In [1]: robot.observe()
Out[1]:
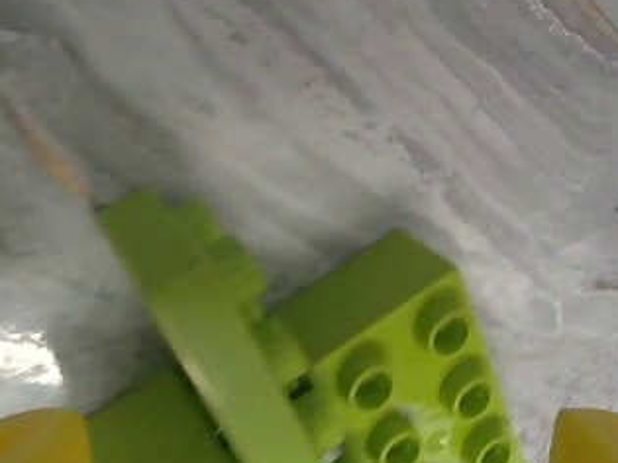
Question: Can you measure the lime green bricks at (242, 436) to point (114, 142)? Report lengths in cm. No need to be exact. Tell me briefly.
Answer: Somewhere around 5 centimetres.

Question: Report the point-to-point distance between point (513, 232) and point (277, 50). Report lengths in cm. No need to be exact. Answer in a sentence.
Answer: It's about 7 centimetres.

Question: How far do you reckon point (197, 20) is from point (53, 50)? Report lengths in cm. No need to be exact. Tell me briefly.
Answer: About 2 centimetres, straight-line.

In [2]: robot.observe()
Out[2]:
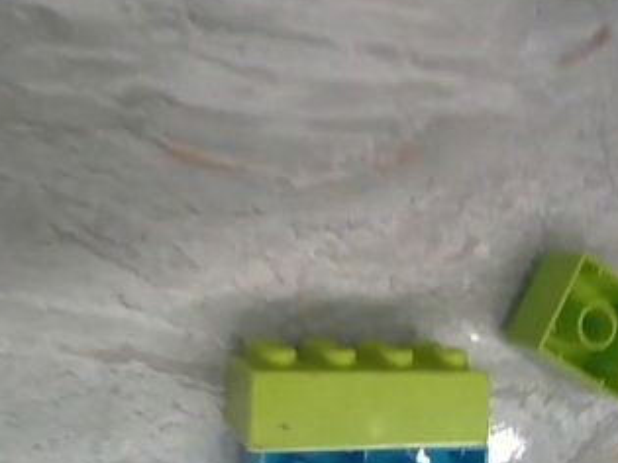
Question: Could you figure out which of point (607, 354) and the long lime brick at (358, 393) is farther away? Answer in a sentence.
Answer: Point (607, 354) is deeper.

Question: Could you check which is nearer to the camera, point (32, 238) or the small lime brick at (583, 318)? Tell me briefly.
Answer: Point (32, 238), by the look of it.

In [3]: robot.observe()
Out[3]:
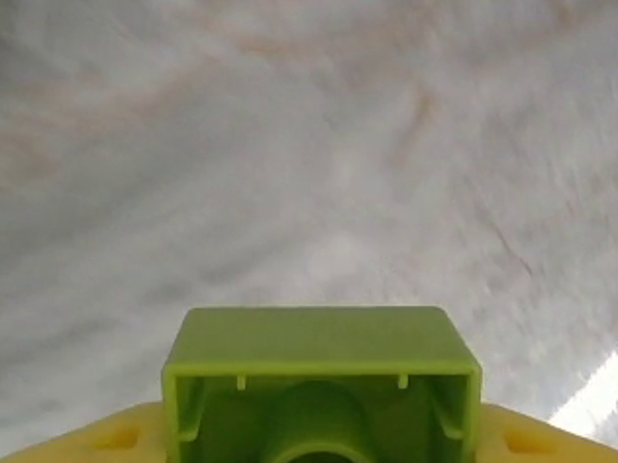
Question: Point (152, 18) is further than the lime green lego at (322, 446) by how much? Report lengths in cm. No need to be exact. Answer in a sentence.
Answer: Depth difference is 11 centimetres.

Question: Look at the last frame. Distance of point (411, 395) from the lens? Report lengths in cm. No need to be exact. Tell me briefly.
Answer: About 8 centimetres.

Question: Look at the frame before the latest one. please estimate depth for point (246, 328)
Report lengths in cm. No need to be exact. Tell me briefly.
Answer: Close to 22 centimetres.

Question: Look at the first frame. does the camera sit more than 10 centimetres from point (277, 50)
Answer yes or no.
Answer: Yes.

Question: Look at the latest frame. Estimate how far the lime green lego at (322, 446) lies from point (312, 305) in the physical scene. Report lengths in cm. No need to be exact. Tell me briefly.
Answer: approx 11 centimetres

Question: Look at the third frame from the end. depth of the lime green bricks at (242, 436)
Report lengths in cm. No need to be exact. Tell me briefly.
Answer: About 11 centimetres from the camera.

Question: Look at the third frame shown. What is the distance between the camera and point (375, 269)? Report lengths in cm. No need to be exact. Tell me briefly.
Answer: Close to 19 centimetres.

